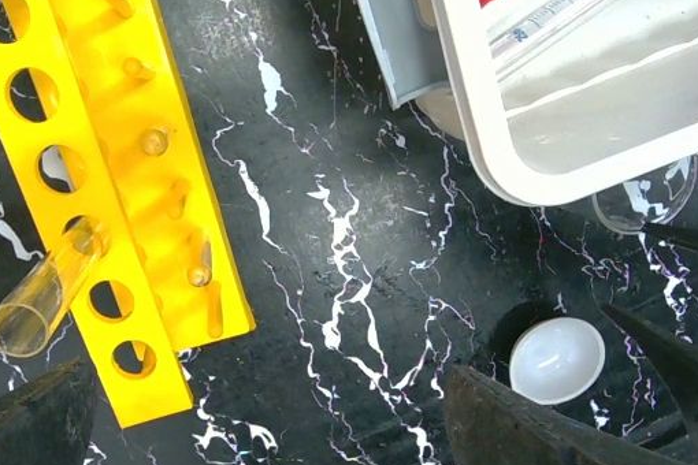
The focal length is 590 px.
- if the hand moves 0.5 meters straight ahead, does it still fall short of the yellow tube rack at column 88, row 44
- no
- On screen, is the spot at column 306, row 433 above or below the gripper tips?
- below
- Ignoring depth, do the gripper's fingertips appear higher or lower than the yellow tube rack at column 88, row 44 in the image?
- lower
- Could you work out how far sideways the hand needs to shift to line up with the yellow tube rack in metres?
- left 0.096 meters
